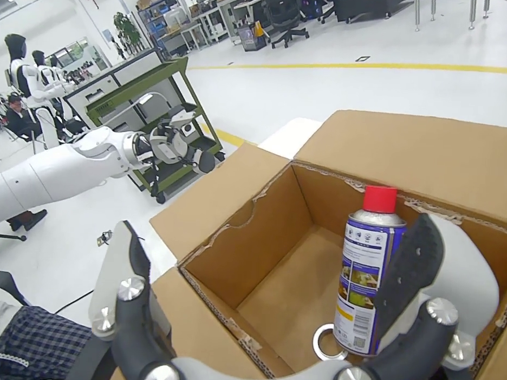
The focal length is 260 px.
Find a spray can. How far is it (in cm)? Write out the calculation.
Pixel: (365, 279)
Edge pixels: (346, 349), (385, 187)
Apparent size = sqrt((385 - 346)^2 + (349 - 187)^2) = 167 px
Real size: about 19.5 cm
Depth = focal length * real size / apparent size = 260 * 19.5 / 167 = 30.4 cm
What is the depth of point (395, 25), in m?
2.909
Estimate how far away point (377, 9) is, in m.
3.270
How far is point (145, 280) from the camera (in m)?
0.086
